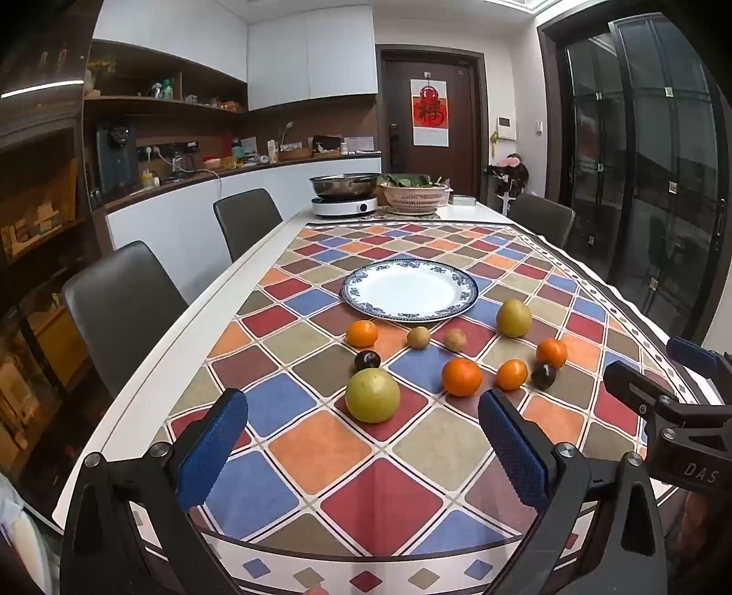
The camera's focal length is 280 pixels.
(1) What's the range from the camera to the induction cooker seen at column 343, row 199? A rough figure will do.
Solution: Approx. 95 centimeters.
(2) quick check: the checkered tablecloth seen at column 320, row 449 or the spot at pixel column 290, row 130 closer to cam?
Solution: The checkered tablecloth seen at column 320, row 449.
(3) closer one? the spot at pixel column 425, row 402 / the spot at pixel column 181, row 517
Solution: The spot at pixel column 181, row 517.
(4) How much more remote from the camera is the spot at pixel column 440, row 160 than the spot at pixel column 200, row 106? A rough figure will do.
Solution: Approx. 105 centimeters.
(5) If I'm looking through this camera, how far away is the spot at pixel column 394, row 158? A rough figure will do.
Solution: Approx. 228 centimeters.
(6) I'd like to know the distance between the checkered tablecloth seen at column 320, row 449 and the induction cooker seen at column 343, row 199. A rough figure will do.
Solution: Approx. 90 centimeters.
